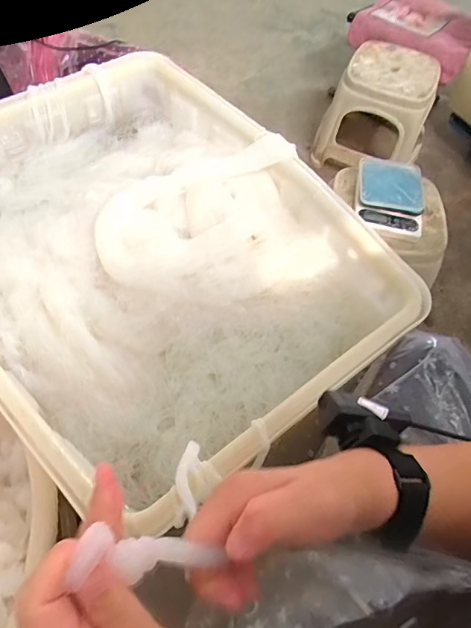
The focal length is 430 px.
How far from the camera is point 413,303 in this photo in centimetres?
56.3

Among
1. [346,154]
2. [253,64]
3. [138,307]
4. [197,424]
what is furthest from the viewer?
[253,64]

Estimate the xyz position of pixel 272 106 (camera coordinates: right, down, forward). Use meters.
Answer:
(0.123, -0.691, 1.435)

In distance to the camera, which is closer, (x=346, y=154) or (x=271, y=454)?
(x=271, y=454)

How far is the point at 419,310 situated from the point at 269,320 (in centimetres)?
19.9

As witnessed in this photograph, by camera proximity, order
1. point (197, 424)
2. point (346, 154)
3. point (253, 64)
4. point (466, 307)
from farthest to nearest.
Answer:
point (253, 64), point (346, 154), point (466, 307), point (197, 424)

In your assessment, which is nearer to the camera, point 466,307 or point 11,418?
point 11,418

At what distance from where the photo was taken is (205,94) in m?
0.743

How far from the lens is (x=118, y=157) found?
0.760 metres

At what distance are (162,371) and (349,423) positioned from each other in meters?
0.303

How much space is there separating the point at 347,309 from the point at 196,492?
1.158 ft

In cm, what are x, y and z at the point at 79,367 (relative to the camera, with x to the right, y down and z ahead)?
(-20.0, 6.8, 55.2)

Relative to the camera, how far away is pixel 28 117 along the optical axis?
28.05 inches

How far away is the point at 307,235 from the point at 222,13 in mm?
1510

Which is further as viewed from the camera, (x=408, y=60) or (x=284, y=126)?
(x=284, y=126)

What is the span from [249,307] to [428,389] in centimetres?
26.1

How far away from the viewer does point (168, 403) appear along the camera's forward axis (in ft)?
1.812

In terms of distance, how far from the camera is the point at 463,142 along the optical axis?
1271 mm

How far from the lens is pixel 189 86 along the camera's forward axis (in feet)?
2.489

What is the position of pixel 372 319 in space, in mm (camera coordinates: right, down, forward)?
(202, 8, 637)

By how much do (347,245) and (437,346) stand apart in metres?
0.205

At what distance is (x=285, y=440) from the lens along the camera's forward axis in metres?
0.654

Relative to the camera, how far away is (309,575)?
447mm
